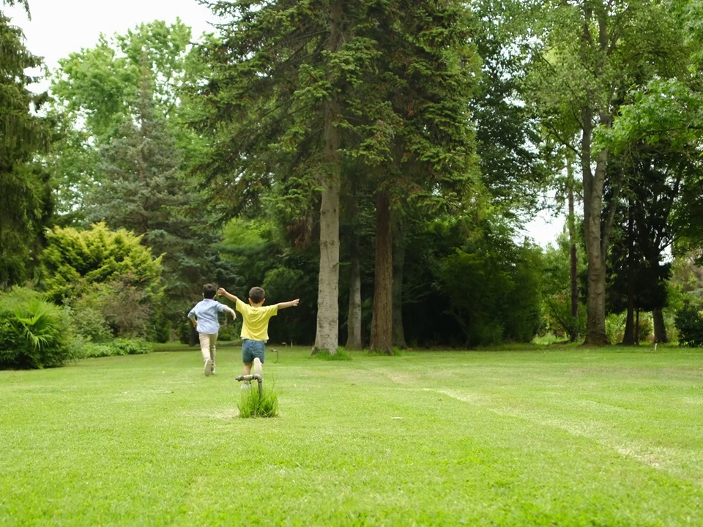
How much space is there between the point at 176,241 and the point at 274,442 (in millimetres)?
39893

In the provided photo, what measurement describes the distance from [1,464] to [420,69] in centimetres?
2250

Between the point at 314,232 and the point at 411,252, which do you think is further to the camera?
the point at 411,252

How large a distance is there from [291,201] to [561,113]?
18.3m

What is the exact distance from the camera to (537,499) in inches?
207

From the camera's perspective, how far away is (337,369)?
21.0 m

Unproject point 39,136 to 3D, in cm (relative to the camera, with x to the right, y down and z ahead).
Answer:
(-1077, -439, 2832)

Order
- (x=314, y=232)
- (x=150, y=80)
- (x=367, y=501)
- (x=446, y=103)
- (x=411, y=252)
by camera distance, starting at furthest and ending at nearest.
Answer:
(x=150, y=80), (x=411, y=252), (x=314, y=232), (x=446, y=103), (x=367, y=501)

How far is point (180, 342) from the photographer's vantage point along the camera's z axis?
186 ft

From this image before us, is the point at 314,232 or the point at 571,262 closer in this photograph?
the point at 314,232

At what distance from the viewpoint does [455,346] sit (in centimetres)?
4437

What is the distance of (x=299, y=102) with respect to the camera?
1053 inches

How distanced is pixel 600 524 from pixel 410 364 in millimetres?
19494

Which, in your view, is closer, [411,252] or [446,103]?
[446,103]

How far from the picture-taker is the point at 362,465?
20.8ft

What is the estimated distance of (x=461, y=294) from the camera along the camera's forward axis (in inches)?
1668

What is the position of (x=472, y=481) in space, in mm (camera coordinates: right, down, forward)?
(848, 1525, 5767)

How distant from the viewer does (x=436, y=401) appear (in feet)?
39.0

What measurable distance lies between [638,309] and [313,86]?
25441 millimetres

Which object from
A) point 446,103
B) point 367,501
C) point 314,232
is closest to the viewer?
point 367,501

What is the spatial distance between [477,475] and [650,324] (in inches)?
2205

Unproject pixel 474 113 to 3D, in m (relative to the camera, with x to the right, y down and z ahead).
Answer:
(5.54, -6.76, 37.22)

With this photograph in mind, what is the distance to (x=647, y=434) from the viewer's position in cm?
813
